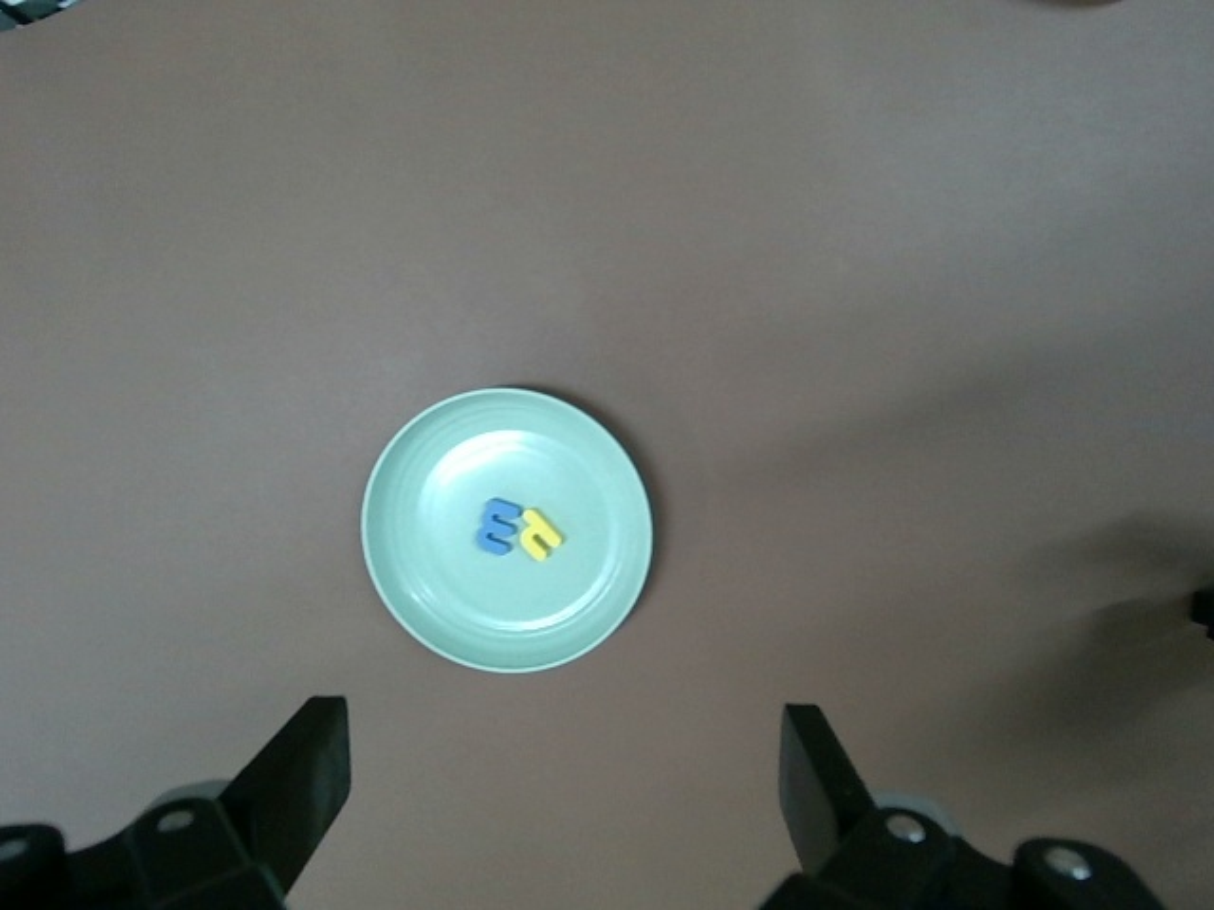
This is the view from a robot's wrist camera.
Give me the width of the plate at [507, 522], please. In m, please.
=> I'd estimate 0.199m.
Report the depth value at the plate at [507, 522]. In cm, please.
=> I'd estimate 51.9cm.
